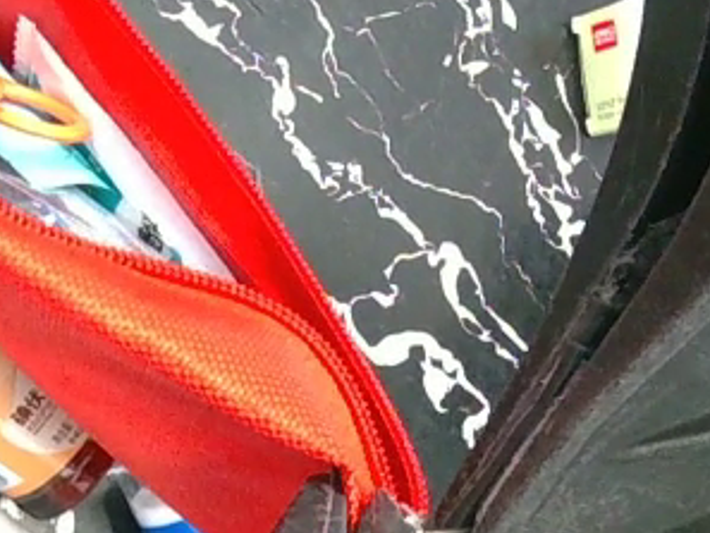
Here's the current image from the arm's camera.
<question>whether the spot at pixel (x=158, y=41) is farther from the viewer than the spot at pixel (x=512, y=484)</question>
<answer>yes</answer>
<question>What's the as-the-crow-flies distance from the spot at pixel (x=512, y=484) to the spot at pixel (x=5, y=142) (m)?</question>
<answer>0.113</answer>
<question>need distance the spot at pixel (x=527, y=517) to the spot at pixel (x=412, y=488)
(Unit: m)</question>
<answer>0.020</answer>
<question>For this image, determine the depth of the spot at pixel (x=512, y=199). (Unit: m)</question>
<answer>0.420</answer>
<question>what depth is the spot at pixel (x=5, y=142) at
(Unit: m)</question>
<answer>0.181</answer>
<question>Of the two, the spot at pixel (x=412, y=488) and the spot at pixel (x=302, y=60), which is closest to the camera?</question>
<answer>spot at pixel (x=412, y=488)</answer>
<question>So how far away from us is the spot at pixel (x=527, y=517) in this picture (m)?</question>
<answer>0.146</answer>
